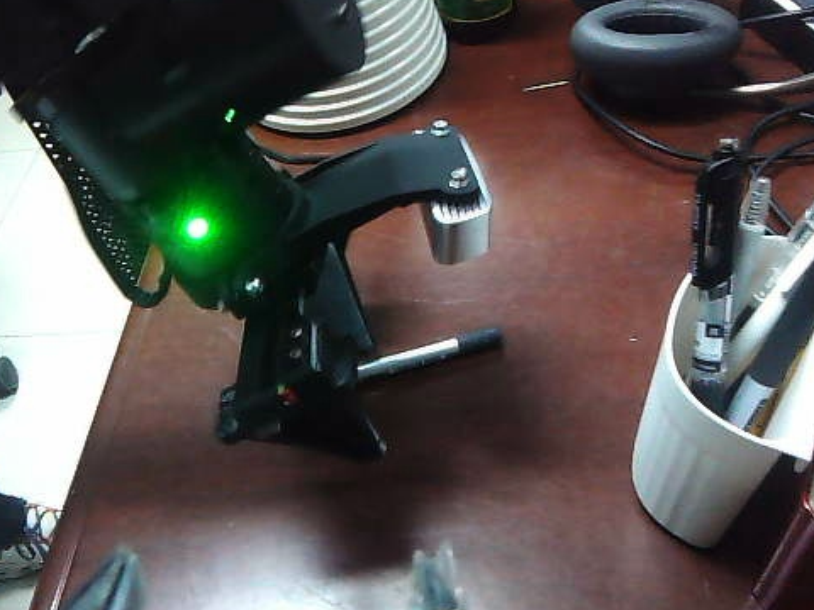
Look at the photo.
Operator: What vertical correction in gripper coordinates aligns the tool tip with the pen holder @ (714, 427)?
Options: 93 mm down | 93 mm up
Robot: 93 mm down
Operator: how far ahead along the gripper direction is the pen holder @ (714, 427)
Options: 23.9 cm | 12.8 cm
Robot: 12.8 cm
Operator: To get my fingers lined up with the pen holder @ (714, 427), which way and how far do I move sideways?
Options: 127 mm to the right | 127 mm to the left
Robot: 127 mm to the right
